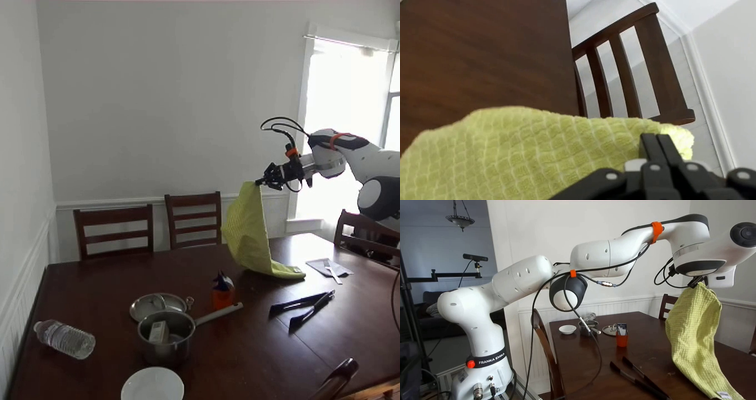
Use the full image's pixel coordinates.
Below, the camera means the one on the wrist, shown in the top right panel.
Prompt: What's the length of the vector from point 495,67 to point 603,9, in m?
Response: 0.785 m

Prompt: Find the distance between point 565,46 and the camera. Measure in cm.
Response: 89.8 cm

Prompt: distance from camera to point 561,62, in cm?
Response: 85.1 cm

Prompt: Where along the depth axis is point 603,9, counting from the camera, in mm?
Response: 1336 mm

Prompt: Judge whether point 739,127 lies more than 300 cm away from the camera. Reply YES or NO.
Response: NO

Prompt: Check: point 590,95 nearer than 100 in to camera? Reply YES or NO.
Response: YES

